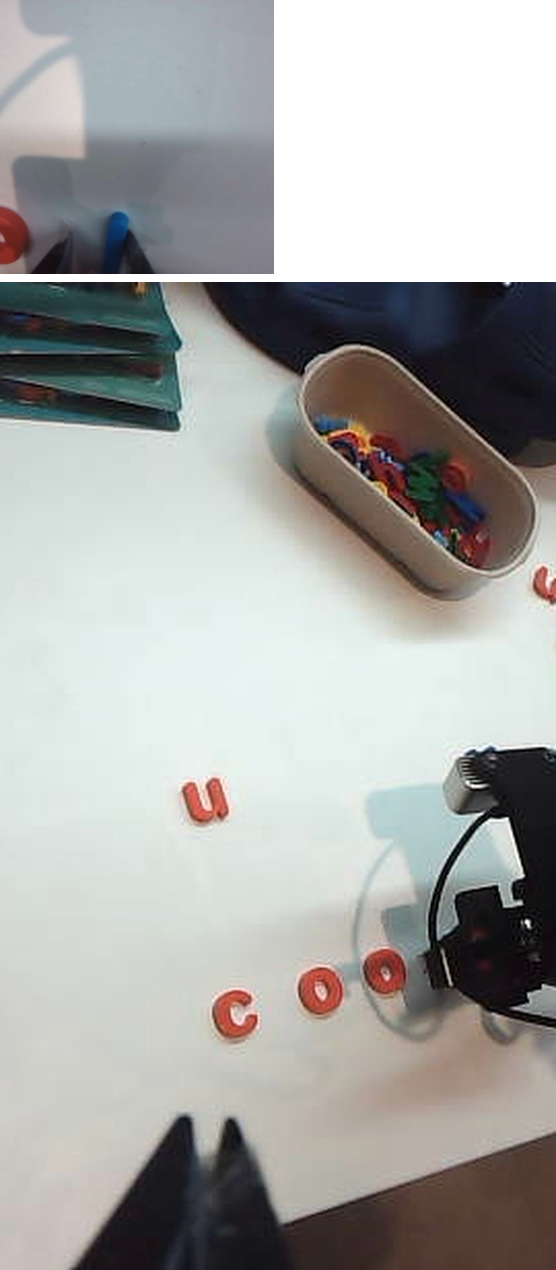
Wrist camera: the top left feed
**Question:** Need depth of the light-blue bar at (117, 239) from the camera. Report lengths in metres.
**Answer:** Estimated at 0.097 m.

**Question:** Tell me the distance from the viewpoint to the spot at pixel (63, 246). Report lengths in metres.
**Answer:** The spot at pixel (63, 246) sits about 0.084 m away.

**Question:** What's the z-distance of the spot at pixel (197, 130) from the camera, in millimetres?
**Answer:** Its depth is about 88 mm.

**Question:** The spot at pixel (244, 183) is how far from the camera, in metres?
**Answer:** I'd estimate 0.093 m.

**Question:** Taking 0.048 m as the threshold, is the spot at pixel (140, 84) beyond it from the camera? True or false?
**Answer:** true

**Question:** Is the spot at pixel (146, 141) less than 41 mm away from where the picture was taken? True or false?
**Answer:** false

